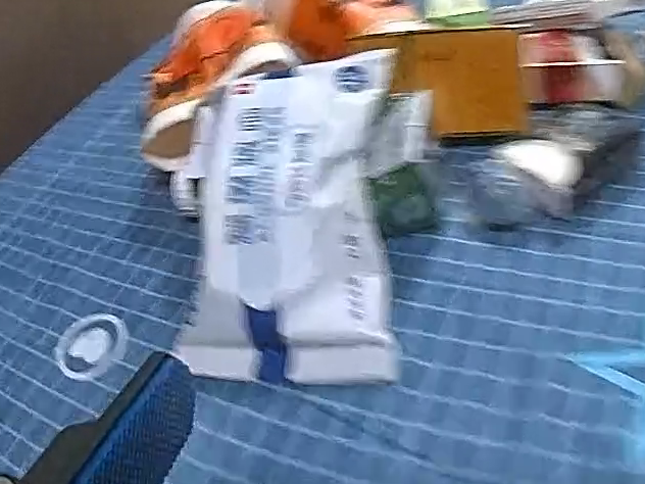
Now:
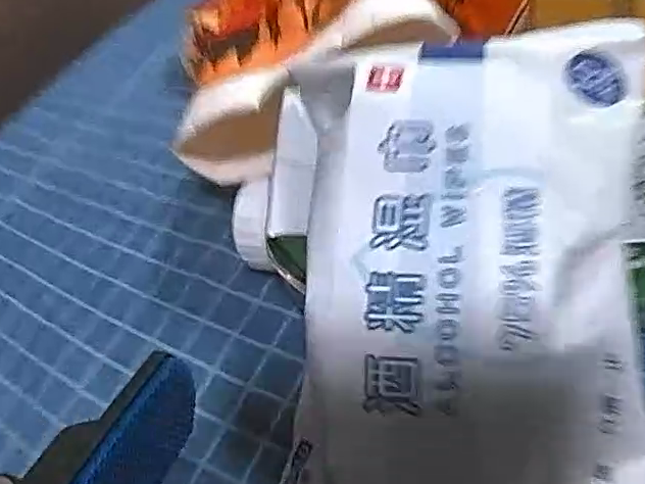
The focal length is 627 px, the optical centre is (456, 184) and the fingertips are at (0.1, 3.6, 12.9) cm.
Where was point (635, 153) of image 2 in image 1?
[370, 116]
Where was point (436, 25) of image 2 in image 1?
[284, 63]
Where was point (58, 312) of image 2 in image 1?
[66, 256]
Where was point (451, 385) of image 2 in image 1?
[265, 226]
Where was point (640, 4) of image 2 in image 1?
[411, 39]
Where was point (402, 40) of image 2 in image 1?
[261, 71]
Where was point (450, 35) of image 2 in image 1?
[293, 69]
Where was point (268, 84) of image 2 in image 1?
[194, 106]
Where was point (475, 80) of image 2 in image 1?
[287, 85]
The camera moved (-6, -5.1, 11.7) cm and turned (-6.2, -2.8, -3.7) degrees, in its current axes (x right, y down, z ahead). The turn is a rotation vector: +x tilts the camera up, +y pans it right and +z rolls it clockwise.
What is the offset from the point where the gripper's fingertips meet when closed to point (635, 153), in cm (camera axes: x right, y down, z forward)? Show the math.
In image 1: (370, 116)
Lens distortion: small
Without the rotation = (370, 116) rotated by (6.2, 2.8, 3.7) degrees = (407, 42)
Shift in x = 407 − 635 = -228 px
Pixels from centre = 407 − 456 = -49 px
Depth = (focal length × move right − pixels from centre × move ahead) / shift = (627 × (-6) − (-49) × 11.7) / (-228) = (-3762 − (-573.3)) / (-228) = -3188.7 / (-228) = 14.0 cm
Right of the camera = (x − centre x) × depth / focal length = (635 − 456) × 14.0 / 627 = 4.0 cm
Down from the camera = (y − centre y) × depth / focal length = (153 − 184) × 14.0 / 627 = -0.7 cm
From the fingertips = (right, down, depth) − fingertips = (4.0, -0.7, 14.0) − (0.1, 3.6, 12.9) = (3.9, -4.3, 1.1) cm
Would closing now pinch that exact spot? no
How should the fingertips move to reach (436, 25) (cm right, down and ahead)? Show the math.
In image 1: (284, 63)
Lens distortion: too large to triangulate
Estimated depth ≈ 17.7 cm
Right of the camera = (x − centre x) × depth / focal length = (436 − 456) × 17.7 / 627 = -0.6 cm
Down from the camera = (y − centre y) × depth / focal length = (25 − 184) × 17.7 / 627 = -4.5 cm
From the fingertips = (right, down, depth) − fingertips = (-0.6, -4.5, 17.7) − (0.1, 3.6, 12.9) = (-0.7, -8.1, 4.8) cm
Would closing now pinch that exact spot? no
